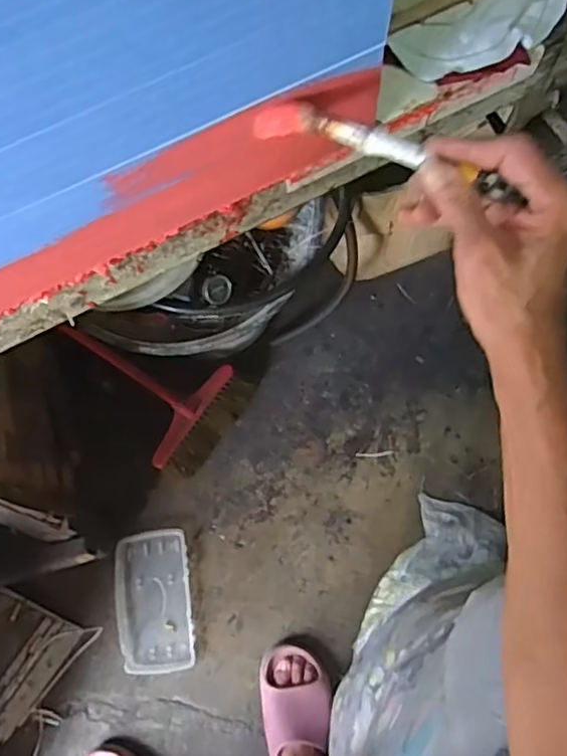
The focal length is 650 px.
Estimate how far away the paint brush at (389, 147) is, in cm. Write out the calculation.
Edge pixels: (254, 118), (519, 191)
True size across the view ≈ 16.0 cm
Size in the image = √((519 − 254)² + (191 − 118)²) = 275 px
Distance = focal length × true size ÷ size in the image = 650 × 16.0 ÷ 275 = 37.8 cm
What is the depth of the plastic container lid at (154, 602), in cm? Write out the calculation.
Edge pixels: (146, 531), (160, 674)
True size across the view ≈ 27.2 cm
Size in the image = √((160 − 146)² + (674 − 531)²) = 144 px
Distance = focal length × true size ÷ size in the image = 650 × 27.2 ÷ 144 = 122.8 cm
